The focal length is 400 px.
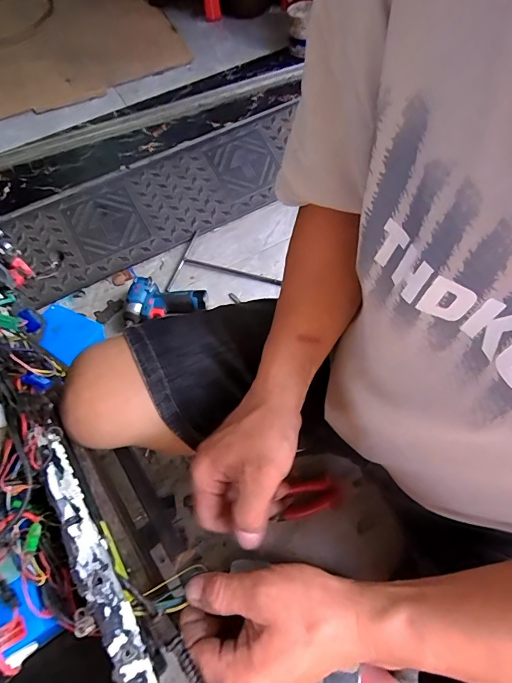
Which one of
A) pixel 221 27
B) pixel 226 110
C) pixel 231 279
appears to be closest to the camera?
pixel 231 279

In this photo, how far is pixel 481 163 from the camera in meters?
0.20

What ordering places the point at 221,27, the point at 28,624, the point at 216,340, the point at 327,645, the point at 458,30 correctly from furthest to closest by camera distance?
the point at 221,27 > the point at 216,340 > the point at 28,624 > the point at 327,645 > the point at 458,30

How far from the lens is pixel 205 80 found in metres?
1.27

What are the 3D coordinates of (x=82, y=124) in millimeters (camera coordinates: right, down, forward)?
(-510, -638, 1171)

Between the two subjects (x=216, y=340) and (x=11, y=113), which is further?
(x=11, y=113)

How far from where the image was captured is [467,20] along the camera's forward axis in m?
0.18

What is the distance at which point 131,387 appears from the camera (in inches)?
14.45

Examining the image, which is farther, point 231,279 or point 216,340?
point 231,279

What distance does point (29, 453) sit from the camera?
0.32 meters

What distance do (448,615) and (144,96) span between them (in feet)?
4.61

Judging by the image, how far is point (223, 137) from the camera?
1.12 metres

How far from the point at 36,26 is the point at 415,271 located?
1919 millimetres

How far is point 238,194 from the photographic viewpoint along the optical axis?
1086 millimetres

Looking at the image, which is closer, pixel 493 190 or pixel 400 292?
pixel 493 190

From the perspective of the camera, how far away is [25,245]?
990 millimetres

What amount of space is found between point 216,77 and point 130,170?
0.49 metres

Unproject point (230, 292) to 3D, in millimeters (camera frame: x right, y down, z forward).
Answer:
(-62, -117, 956)

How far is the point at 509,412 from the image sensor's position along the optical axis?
0.23 metres

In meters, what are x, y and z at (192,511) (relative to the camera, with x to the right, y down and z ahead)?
(-0.116, 0.311, 0.728)

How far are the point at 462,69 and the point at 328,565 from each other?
69.8 centimetres

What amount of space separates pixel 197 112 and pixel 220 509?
1188 millimetres

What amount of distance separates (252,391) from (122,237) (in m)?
0.82
